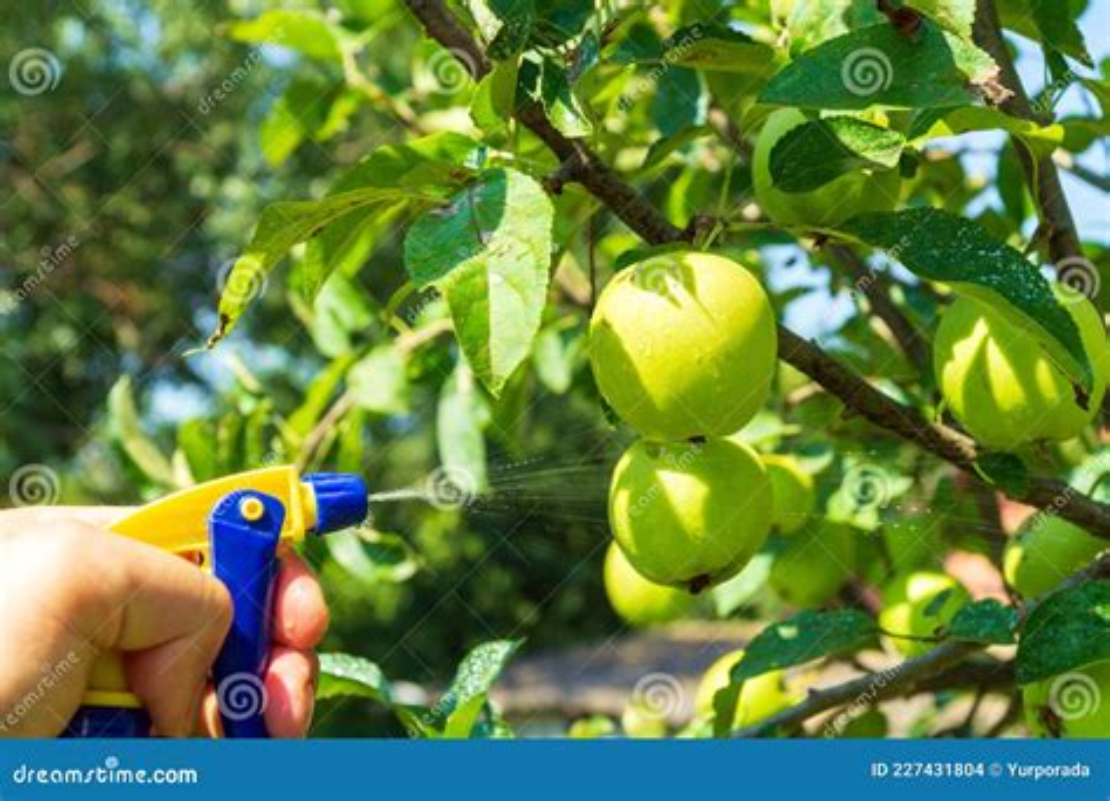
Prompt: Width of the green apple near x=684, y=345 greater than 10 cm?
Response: no

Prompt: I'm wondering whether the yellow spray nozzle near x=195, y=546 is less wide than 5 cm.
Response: yes

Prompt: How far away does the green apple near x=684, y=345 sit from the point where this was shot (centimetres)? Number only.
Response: 78.1

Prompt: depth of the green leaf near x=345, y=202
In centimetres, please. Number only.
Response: 80.2

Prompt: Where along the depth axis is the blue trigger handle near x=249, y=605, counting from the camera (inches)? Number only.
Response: 31.0

